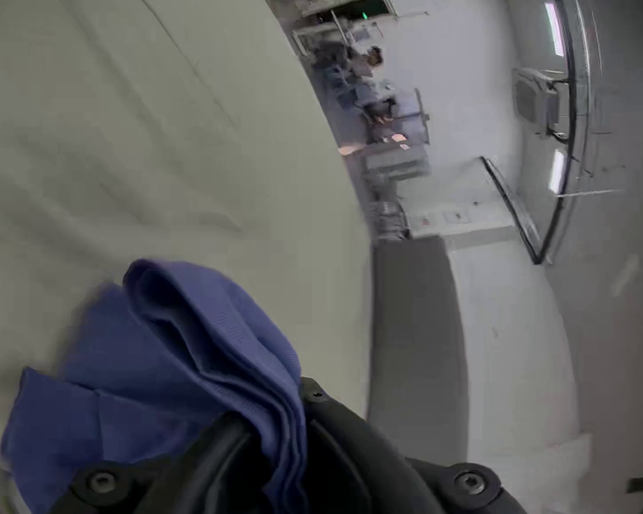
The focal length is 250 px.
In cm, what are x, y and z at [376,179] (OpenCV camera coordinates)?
(152.4, -209.5, 658.3)

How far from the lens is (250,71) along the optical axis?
54.0 centimetres

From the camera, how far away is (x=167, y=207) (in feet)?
0.876

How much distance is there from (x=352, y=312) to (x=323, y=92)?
14.658 feet

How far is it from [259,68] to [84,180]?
25.42 inches

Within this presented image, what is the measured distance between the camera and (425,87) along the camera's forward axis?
5423 millimetres

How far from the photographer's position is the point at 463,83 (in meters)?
5.106

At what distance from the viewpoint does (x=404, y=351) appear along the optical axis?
1.171 meters

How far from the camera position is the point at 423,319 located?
1251mm

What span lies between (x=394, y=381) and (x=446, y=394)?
0.258m

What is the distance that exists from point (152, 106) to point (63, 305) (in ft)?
0.906

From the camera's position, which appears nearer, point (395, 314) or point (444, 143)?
point (395, 314)

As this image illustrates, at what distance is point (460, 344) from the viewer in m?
1.091

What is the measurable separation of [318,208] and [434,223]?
8149 millimetres

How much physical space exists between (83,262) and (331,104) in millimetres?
5444

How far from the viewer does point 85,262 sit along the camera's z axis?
161 mm

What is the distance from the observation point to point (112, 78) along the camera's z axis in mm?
186

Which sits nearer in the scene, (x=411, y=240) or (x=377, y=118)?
(x=411, y=240)

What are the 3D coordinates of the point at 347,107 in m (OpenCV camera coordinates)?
(0.699, -3.475, 5.257)

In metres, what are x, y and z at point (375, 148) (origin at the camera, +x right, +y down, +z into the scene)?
(1.691, -3.270, 7.213)

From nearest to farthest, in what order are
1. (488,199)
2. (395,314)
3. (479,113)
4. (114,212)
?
(114,212)
(395,314)
(479,113)
(488,199)

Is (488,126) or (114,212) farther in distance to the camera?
(488,126)

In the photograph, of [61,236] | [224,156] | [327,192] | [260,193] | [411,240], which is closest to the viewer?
[61,236]
